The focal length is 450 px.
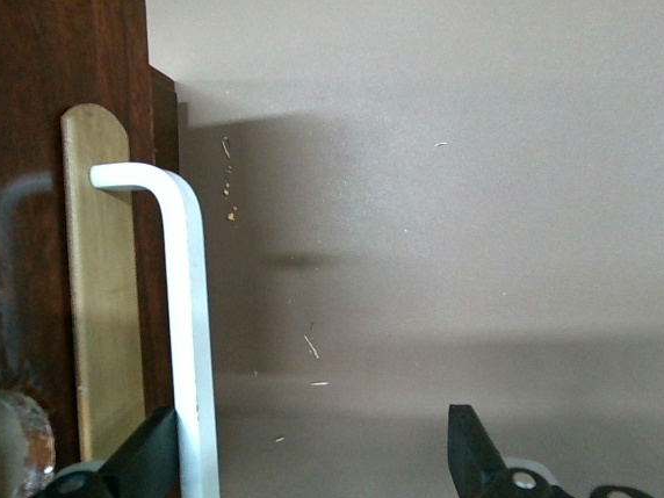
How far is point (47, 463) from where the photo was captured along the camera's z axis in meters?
0.139

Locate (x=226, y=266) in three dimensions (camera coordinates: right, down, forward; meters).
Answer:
(-0.070, 0.012, 0.302)

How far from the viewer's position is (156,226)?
193mm

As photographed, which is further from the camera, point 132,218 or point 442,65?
point 442,65

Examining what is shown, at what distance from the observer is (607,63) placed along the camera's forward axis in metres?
0.244

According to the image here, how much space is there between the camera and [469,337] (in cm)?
26.6

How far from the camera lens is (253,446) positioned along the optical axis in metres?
0.301

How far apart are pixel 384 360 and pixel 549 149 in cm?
15.8

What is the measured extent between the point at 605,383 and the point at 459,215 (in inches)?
4.95

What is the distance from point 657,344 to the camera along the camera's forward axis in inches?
9.53

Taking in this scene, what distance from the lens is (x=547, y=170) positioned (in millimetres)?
253

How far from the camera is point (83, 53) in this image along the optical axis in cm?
16.5

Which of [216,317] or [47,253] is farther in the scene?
[216,317]

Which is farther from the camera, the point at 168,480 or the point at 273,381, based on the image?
the point at 273,381

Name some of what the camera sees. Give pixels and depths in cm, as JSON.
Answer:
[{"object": "handle", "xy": [190, 345], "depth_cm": 14.2}]

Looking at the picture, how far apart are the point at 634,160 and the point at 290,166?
0.655 ft

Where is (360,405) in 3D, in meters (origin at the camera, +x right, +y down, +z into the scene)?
(0.018, 0.099, 0.283)

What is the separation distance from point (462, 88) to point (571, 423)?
205mm
